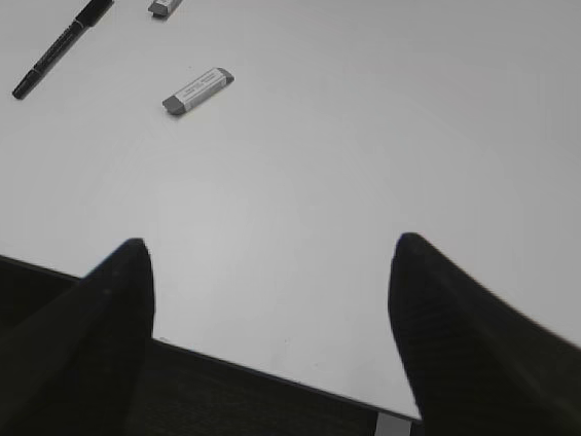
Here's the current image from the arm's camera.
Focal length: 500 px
Query: Moving forward 64 cm along where it's aimed, does the hand stay short of the pen located at 97,6?
Result: nope
Query: Moving forward 60 cm along where it's aimed, does the hand stay short of the eraser located at 207,85?
Result: nope
Query: left or right of the jaws: the eraser located at 207,85
Result: I'm going with left.
Query: Please give the horizontal and the vertical move that line up the jaws with the pen located at 97,6.
Result: Jog 15.6 cm left and 1.7 cm up.
